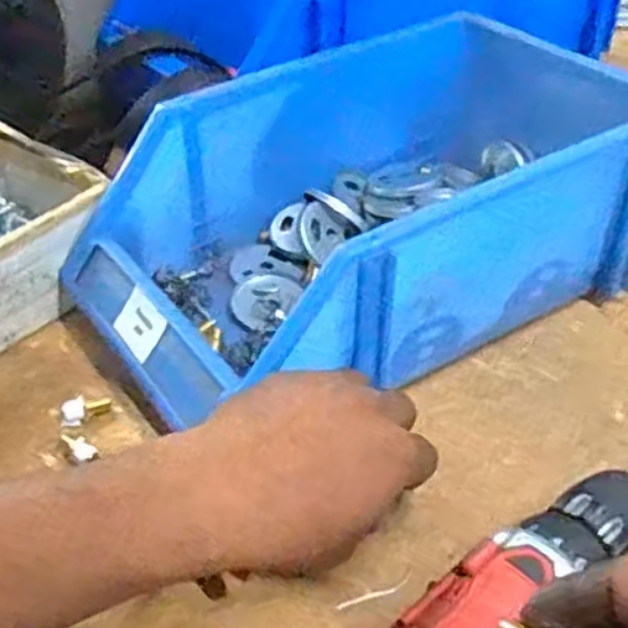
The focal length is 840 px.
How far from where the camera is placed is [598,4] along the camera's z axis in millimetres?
772

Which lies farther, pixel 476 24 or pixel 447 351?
pixel 476 24

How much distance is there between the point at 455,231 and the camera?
429 mm

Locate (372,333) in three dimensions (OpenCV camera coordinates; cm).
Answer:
(2.8, 1.0, 43.5)

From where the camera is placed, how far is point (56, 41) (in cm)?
68.3

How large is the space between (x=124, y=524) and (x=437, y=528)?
0.620 ft

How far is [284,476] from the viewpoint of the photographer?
331mm

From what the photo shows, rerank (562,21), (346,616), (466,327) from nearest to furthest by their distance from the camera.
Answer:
(346,616) < (466,327) < (562,21)

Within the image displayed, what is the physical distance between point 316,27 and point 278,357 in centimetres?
28.2

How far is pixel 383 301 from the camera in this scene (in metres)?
0.425

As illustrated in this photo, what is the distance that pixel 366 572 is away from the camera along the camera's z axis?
1.356ft

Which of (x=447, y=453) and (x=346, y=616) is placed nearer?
(x=346, y=616)

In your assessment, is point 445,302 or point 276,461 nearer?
point 276,461

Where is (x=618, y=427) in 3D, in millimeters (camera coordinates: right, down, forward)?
(165, 62, 492)

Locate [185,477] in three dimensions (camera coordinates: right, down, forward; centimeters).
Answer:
(-4.9, 6.2, 31.6)

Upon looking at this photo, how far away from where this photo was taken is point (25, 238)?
1.634 ft

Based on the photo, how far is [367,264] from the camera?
40.5 centimetres

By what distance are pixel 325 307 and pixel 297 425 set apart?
8.2cm

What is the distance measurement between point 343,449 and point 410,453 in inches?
1.33

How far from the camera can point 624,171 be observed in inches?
19.79

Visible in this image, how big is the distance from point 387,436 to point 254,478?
0.065 metres

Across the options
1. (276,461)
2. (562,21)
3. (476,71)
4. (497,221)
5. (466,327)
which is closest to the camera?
(276,461)

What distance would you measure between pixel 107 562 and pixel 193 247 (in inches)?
12.02
